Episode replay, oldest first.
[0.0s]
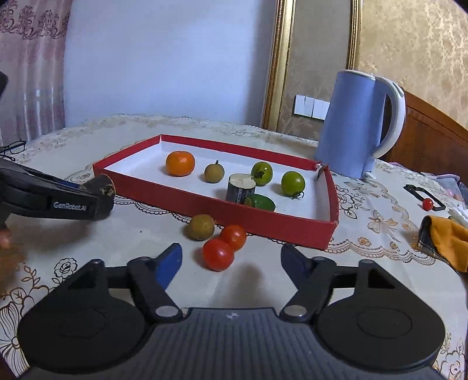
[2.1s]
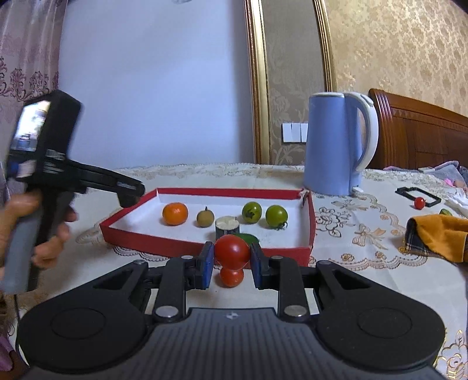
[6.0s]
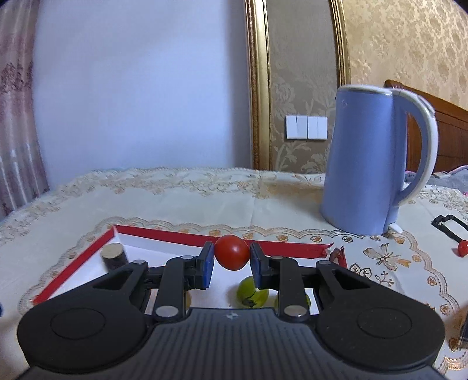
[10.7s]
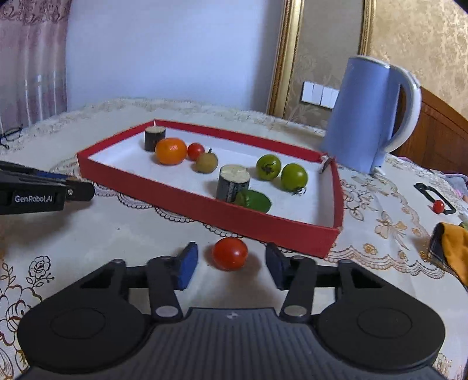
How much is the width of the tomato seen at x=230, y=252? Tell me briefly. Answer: Roughly 29 mm.
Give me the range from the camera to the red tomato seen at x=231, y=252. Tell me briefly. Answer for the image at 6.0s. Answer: Estimated at 135 mm.
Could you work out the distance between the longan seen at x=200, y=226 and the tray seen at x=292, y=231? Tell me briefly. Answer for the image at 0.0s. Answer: Close to 89 mm.
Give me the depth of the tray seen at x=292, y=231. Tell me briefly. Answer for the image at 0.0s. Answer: Depth: 209 mm.
